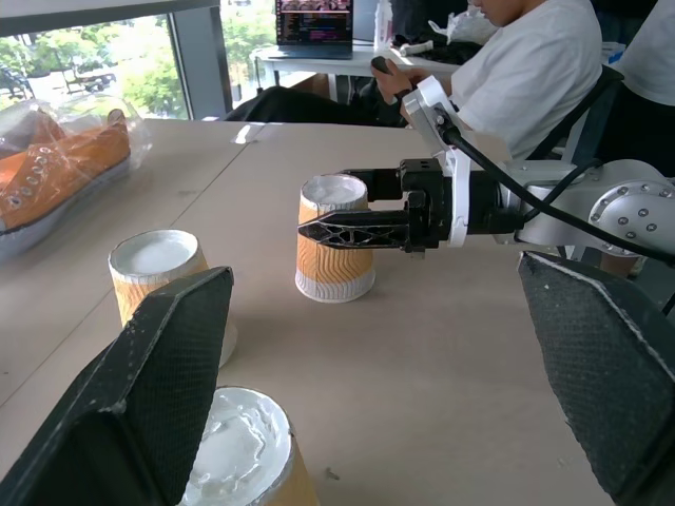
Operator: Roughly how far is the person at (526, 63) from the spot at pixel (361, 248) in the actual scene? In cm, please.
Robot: 75.5 cm
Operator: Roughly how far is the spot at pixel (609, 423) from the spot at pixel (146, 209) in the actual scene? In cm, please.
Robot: 47.2 cm
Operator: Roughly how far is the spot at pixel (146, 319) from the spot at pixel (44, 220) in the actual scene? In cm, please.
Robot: 40.6 cm
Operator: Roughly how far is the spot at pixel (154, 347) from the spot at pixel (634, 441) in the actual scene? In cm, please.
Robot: 7.5 cm
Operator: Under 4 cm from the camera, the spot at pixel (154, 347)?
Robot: Nope
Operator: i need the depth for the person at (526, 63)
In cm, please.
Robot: 82.9 cm
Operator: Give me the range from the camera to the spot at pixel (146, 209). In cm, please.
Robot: 45.8 cm
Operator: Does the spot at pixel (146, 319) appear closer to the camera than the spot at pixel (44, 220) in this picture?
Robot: Yep
